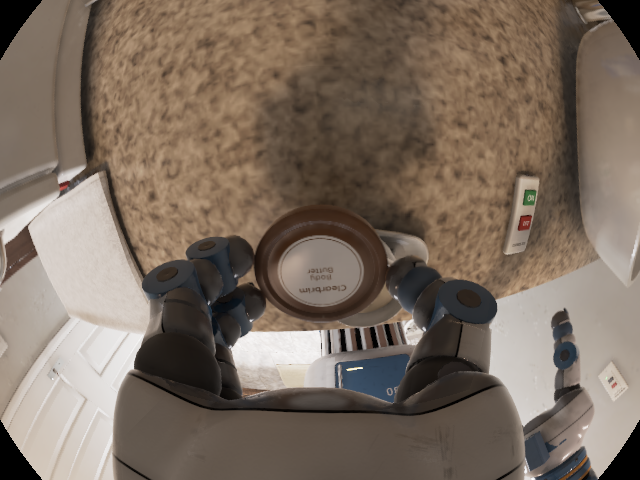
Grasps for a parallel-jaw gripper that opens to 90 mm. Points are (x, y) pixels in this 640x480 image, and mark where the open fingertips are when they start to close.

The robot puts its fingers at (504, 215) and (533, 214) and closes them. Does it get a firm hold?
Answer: Yes

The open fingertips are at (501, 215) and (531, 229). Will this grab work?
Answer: Yes

